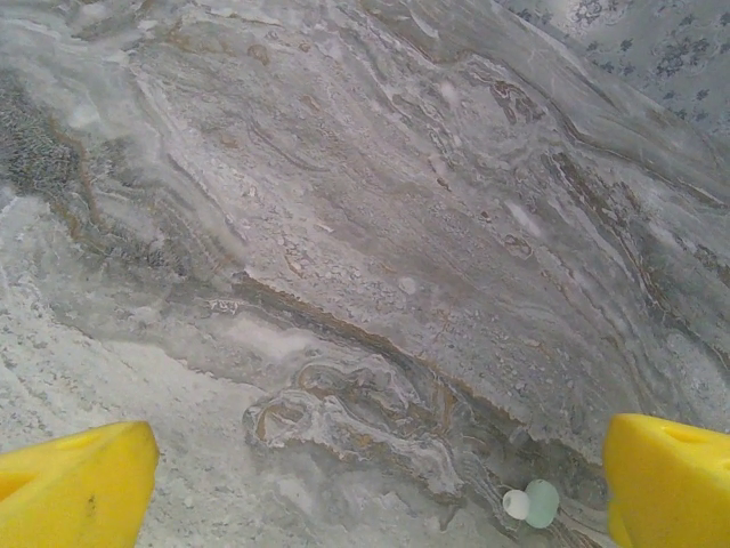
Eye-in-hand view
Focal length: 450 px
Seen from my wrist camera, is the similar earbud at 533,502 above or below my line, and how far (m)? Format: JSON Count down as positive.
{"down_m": 0.124}
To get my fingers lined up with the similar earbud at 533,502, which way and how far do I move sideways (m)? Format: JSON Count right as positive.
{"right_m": 0.078}
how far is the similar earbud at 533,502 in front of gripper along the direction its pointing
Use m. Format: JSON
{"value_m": 0.081}
